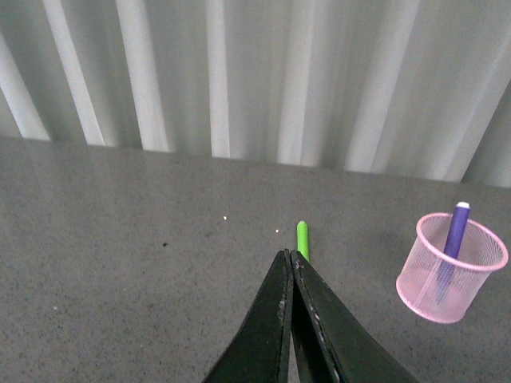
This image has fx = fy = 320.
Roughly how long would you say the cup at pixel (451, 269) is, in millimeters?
128
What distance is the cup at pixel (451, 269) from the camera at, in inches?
12.8
